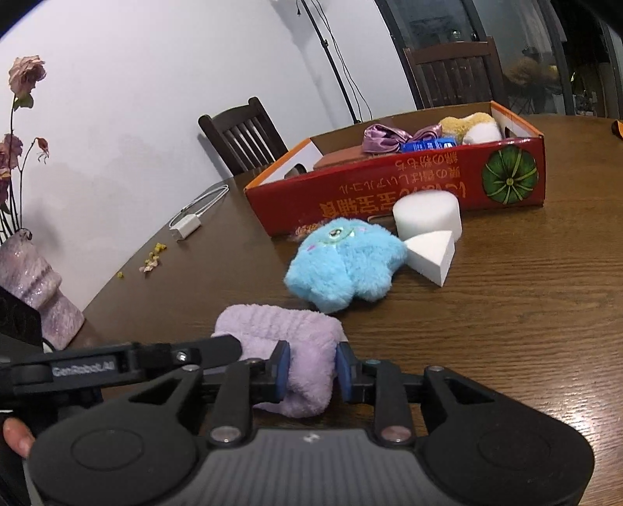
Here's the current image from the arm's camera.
Where along the depth axis is the surface at (208, 49), counting from the camera? I need it in mm. -> 837mm
whether the yellow-white plush at pixel (475, 130) is farther from the viewer than the foam wedge at pixel (432, 253)
Reply YES or NO. -> YES
Distance of the open red cardboard box at pixel (389, 194) from the lens? I need it in mm. -> 265mm
Is the blue plush toy at pixel (343, 267) more in the foreground than the purple satin scrunchie at pixel (383, 138)? Reply YES or NO. -> YES
In this picture, how far from the camera is the white foam cylinder at pixel (426, 215)? I need it in mm. -> 213mm
What is the depth value of the surface at (174, 79)? I need it in mm. -> 724mm
